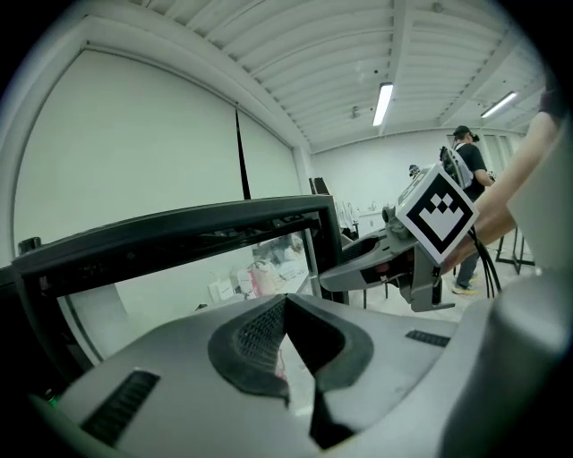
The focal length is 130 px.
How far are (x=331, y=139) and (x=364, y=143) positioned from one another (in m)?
0.930

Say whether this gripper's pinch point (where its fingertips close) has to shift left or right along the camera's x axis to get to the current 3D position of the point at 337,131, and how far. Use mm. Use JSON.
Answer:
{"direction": "right", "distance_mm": 1354}

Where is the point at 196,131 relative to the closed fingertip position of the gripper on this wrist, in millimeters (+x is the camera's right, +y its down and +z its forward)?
(-806, -927, 815)

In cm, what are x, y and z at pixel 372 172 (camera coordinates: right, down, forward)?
(227.4, -148.8, 307.6)

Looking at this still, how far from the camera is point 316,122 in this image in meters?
2.513

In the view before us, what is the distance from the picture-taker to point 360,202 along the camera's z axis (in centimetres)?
330.6

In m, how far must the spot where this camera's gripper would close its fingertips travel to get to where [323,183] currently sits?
3.235

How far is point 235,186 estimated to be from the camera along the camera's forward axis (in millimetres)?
1337

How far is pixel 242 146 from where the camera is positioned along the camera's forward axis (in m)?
1.459

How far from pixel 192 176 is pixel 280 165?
1727mm

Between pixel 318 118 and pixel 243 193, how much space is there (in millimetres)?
2472

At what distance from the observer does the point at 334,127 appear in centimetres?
276.5

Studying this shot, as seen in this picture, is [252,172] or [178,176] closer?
[178,176]

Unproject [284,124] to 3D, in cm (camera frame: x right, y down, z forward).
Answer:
(-2.9, -195.0, 217.8)

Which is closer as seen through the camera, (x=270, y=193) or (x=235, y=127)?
(x=235, y=127)

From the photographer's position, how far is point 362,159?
10.310 ft

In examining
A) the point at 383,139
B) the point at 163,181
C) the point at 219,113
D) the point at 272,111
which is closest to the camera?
the point at 163,181

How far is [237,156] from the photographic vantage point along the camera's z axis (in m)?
1.400

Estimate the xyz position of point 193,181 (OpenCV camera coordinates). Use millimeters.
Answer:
(-730, -376, 924)

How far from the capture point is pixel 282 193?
2.253m

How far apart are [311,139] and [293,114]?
124.9cm

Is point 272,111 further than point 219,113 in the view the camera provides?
Yes

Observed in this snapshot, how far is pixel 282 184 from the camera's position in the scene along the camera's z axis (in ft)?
7.560

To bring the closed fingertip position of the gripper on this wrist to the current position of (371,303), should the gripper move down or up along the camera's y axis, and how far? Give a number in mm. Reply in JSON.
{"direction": "down", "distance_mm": 757}

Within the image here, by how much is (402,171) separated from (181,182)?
4.393m

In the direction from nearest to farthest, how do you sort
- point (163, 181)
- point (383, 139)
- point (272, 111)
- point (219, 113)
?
point (163, 181)
point (219, 113)
point (272, 111)
point (383, 139)

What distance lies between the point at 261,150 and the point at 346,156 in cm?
263.0
